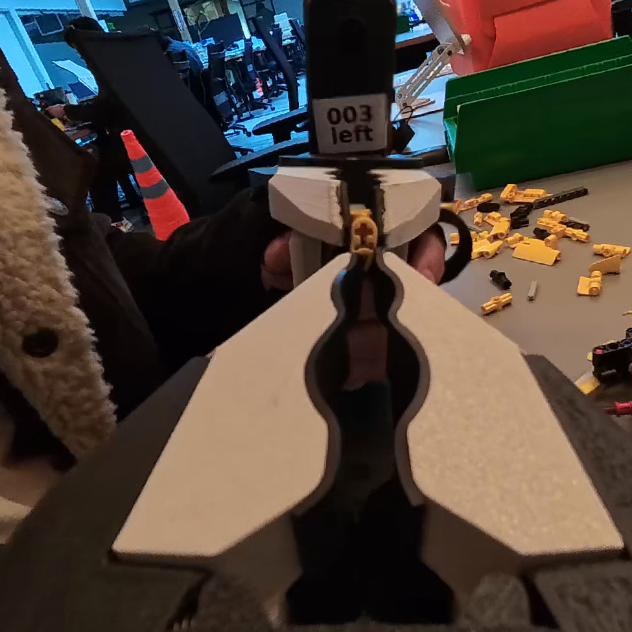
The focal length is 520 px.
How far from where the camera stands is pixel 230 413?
86mm

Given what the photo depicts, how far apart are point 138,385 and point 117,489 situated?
25.7 cm

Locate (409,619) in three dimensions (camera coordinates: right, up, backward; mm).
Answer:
(36, -113, -193)

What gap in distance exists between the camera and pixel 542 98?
20.49 inches

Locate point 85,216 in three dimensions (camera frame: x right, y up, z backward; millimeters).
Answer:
(-125, 56, -307)

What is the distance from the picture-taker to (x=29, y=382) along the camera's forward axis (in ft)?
0.820

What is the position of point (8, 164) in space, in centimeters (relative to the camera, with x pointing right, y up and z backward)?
(-12.4, 6.3, -23.1)

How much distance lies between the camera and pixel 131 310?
0.326 metres

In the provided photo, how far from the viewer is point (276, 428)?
0.082m

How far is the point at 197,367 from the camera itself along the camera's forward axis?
0.096 meters

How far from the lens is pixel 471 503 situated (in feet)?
0.222

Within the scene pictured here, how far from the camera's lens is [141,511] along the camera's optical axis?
0.072m

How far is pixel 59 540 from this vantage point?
0.069 meters
